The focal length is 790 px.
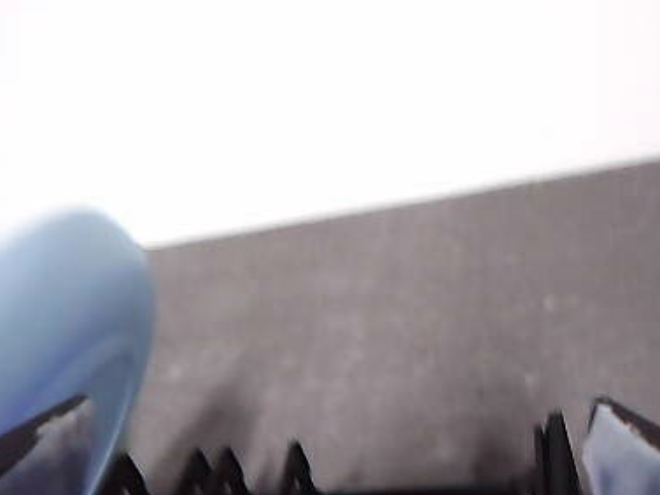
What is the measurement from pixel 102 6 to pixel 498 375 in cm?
53.5

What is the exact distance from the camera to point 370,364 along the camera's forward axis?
0.671 metres

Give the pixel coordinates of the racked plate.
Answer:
[32,355]

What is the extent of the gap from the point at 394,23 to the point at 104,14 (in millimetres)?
296

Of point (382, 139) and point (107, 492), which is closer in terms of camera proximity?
point (107, 492)

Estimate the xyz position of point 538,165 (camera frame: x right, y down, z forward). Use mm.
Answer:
(216, -85, 816)

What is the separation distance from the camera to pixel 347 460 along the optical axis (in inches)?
23.32

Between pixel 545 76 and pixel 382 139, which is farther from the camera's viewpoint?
pixel 382 139

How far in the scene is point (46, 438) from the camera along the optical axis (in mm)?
109

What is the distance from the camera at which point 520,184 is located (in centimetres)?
82.0

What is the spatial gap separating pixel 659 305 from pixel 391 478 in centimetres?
25.2

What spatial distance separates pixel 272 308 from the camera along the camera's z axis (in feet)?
2.556

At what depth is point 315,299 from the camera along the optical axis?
30.33 inches

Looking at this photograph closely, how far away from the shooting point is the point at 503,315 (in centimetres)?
66.7

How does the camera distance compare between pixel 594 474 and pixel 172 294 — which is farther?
pixel 172 294

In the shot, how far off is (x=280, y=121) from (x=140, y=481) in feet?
1.367

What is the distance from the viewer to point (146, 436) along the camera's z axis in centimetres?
68.8

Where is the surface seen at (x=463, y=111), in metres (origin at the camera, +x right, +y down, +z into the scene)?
(0.135, -0.138, 0.799)
